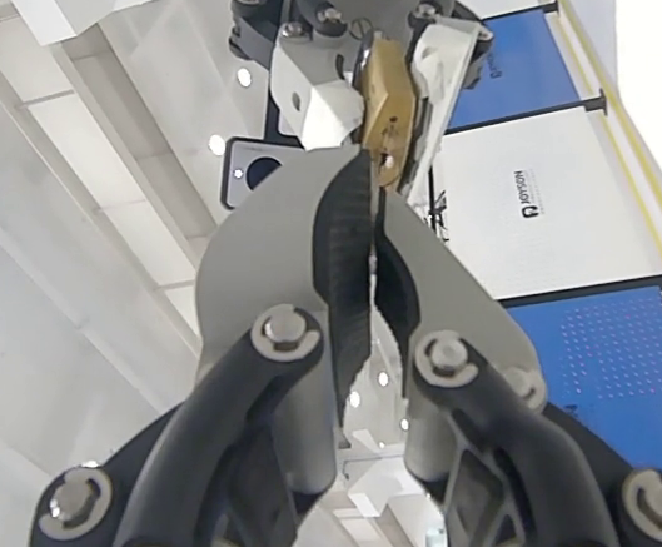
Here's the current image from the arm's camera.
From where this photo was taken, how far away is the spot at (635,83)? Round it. It's about 0.6 m away.
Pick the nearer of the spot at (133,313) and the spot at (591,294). The spot at (591,294), it seems.
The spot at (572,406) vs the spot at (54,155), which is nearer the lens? Looks like the spot at (572,406).
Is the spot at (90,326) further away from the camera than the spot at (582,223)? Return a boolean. true
